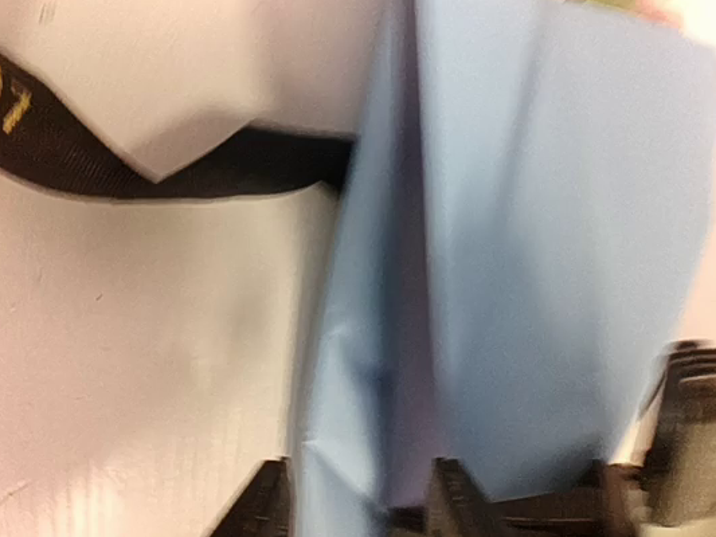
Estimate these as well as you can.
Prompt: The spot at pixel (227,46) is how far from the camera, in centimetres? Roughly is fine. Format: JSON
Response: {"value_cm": 12}

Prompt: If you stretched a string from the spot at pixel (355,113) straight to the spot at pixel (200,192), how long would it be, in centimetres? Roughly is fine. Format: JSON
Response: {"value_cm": 6}

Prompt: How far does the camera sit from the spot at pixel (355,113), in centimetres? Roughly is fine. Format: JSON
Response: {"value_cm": 15}

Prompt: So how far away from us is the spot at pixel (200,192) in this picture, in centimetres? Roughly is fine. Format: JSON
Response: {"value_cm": 12}

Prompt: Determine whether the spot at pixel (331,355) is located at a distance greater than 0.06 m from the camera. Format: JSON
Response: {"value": true}

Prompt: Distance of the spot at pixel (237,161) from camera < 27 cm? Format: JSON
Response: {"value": true}

